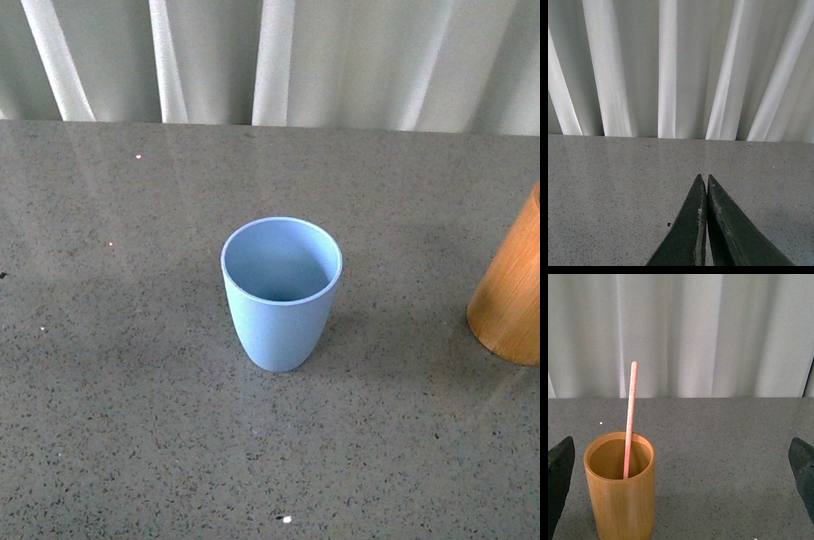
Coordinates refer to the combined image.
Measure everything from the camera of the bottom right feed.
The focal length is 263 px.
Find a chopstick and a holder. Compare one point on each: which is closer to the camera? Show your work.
Chopstick: at (629, 417), depth ≈ 32.5 cm
Holder: at (620, 488), depth ≈ 27.5 cm
Compare the depths: 27.5 < 32.5
Answer: holder
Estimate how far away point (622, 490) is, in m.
0.277
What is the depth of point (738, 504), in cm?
39.3
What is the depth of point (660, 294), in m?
0.535
